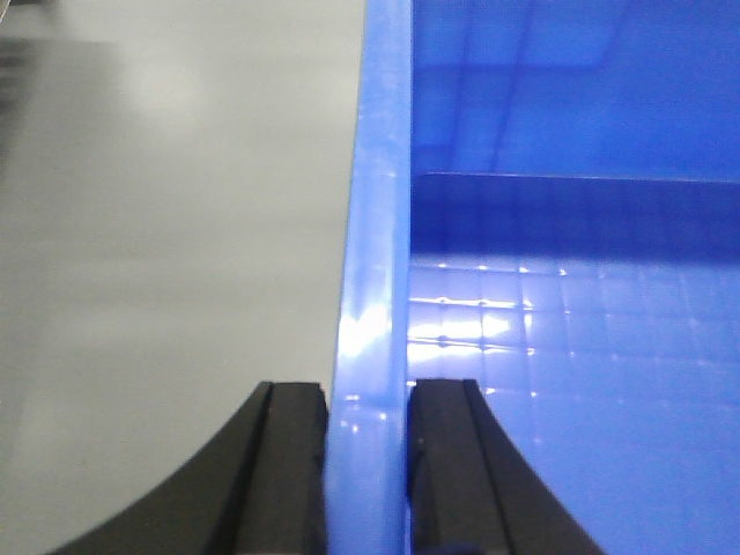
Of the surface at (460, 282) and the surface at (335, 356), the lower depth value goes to the surface at (335, 356).
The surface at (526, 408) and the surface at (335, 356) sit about 0.204 m from each other.
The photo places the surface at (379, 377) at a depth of 0.103 m.
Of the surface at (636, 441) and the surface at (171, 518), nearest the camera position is the surface at (171, 518).
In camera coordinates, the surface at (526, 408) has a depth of 0.285 m.
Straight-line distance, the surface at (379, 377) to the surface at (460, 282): 0.219 m.
